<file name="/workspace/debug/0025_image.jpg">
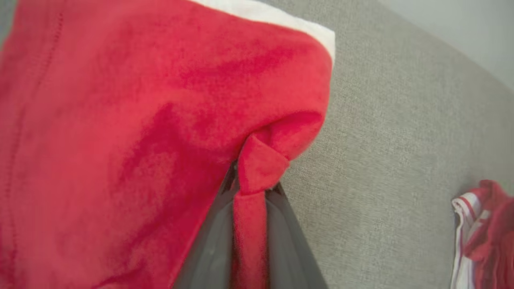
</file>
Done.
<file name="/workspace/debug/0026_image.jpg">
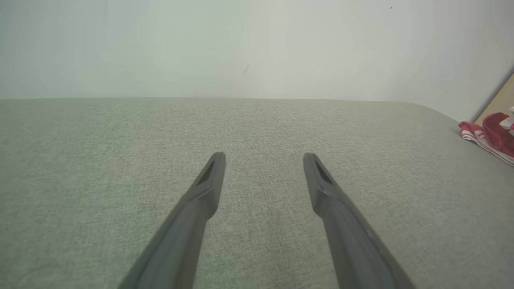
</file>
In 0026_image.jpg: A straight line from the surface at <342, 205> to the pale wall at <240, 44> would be 46.0cm long.
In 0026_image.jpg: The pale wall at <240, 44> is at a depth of 46.0cm.
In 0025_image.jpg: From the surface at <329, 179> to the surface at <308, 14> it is 17.0cm.
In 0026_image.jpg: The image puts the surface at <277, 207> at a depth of 14.6cm.
